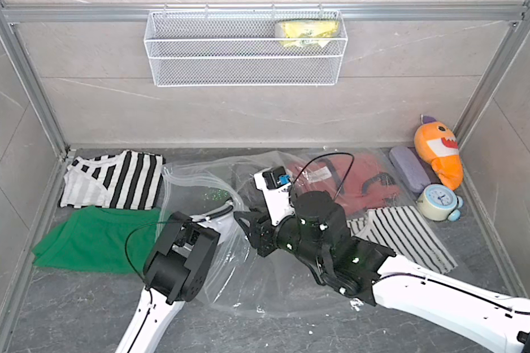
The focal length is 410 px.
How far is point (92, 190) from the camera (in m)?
1.12
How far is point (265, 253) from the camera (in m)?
0.69
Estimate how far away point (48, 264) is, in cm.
96.9
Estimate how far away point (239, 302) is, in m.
0.78
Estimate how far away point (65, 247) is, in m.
1.00
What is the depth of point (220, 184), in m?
0.79
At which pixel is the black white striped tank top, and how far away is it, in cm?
(128, 178), 114.3 cm
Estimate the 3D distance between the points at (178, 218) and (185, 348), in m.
0.32
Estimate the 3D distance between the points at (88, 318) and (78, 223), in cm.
24.1
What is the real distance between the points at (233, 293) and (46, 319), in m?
0.44
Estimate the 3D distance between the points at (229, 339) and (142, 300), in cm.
27.5
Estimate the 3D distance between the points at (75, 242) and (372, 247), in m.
0.71
